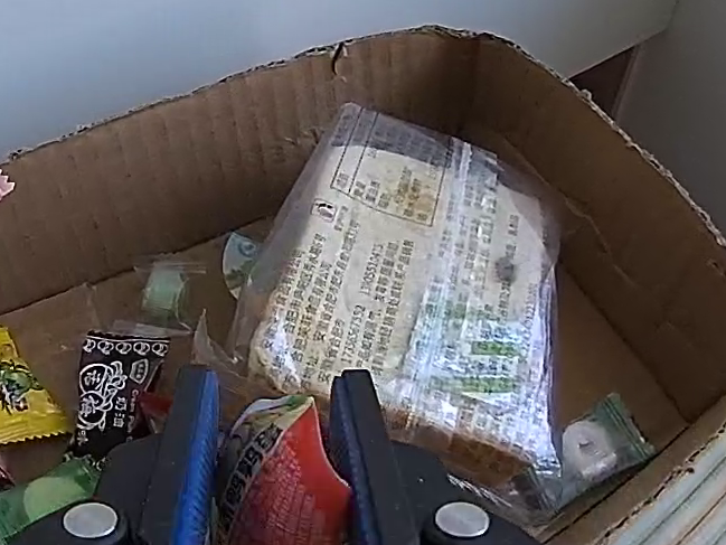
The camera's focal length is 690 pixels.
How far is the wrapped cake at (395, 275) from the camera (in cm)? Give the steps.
Real span ≈ 8.1 cm
Edges: (276, 227), (554, 341)
Span in pixels = √((554 - 276)² + (341 - 227)²) = 300 px
Depth = focal length · real span / span in pixels = 690 · 8.1 / 300 = 18.6 cm
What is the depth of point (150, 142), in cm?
22.2
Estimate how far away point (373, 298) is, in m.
0.168
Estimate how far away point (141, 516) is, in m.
0.079
